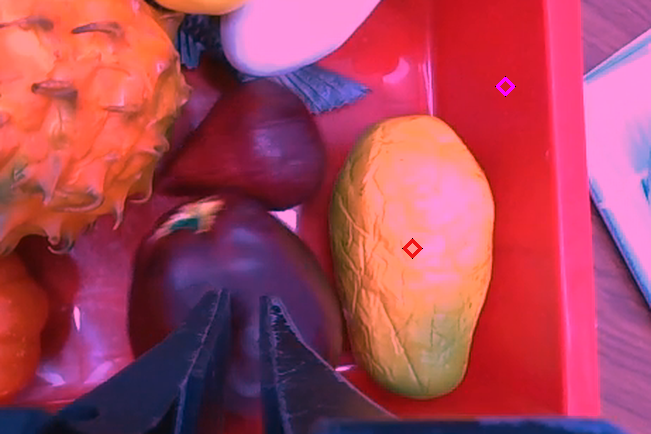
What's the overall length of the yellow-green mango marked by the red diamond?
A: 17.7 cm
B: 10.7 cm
B

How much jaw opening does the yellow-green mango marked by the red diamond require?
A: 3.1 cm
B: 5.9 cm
B

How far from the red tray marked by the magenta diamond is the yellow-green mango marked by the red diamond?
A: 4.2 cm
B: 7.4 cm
B

